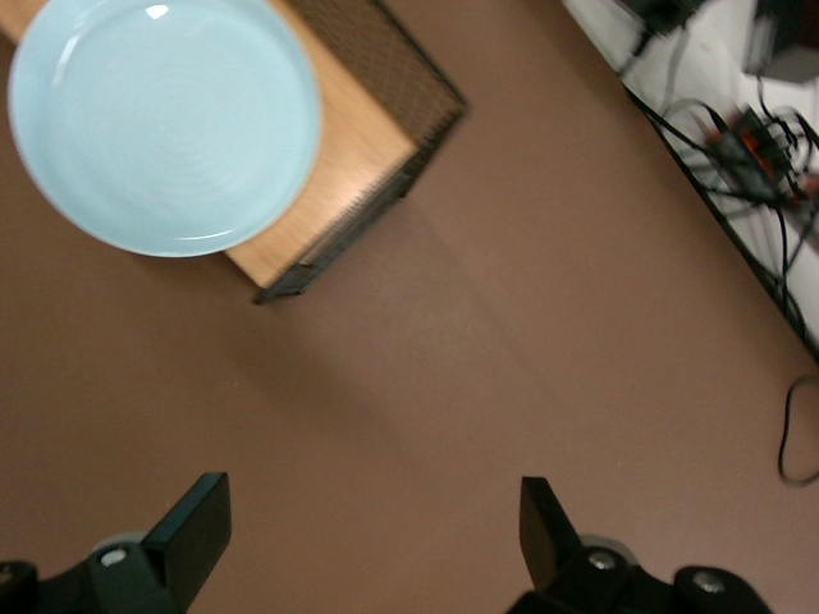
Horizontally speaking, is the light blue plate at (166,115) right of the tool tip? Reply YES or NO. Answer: NO
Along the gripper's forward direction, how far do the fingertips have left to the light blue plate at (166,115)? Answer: Still 18.7 cm.
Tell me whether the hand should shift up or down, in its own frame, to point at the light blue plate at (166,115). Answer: Move the gripper up.
